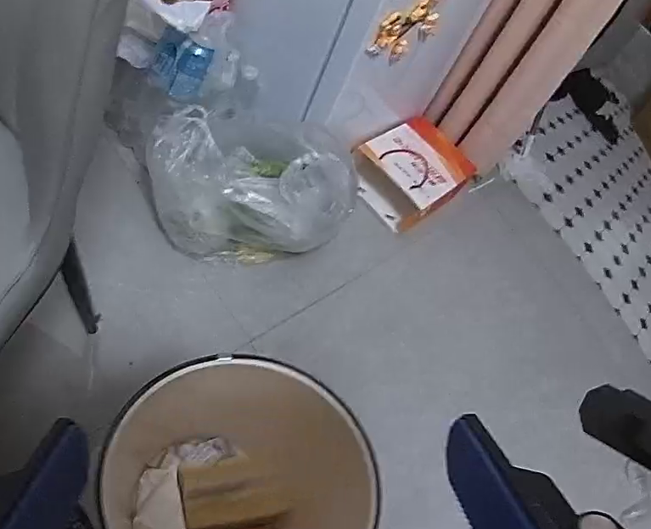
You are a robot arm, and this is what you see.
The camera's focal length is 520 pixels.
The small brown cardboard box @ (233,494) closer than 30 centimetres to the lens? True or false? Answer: false
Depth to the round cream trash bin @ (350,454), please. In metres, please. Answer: ~0.469 metres
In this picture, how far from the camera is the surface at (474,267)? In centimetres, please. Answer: ~123.8 centimetres
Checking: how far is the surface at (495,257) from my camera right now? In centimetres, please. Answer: ~128.3 centimetres
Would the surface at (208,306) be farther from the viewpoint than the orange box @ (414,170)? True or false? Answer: false
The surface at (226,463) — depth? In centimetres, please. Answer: ~61.2 centimetres
